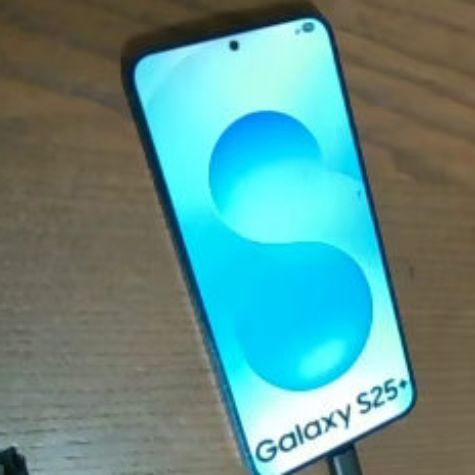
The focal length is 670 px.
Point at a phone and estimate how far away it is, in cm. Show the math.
Pixel: (236, 93)
Endpoints: (222, 29), (327, 452)
Size in pixels = sqrt((327 - 222)^2 + (452 - 29)^2) = 436 px
Real size: about 15.5 cm
Depth = focal length * real size / size in pixels = 670 * 15.5 / 436 = 23.8 cm
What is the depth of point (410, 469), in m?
0.28
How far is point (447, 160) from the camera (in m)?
0.27
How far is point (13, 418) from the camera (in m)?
0.21
